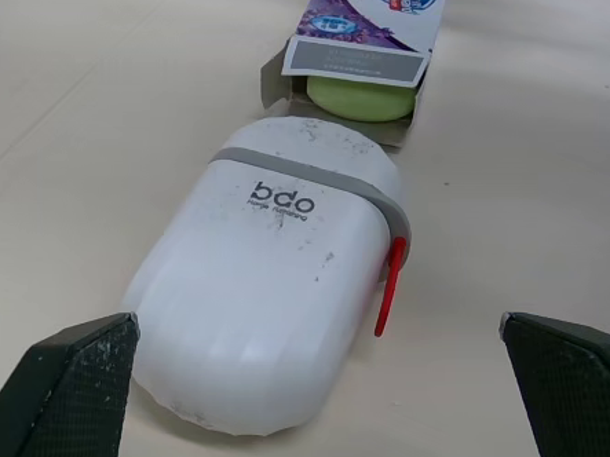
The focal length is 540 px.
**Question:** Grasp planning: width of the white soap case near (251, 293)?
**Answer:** approximately 6.2 centimetres

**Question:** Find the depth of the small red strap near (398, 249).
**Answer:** approximately 17.3 centimetres

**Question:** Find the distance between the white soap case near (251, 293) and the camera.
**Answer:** approximately 14.3 centimetres

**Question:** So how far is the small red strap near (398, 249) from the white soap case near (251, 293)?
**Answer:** approximately 5.7 centimetres

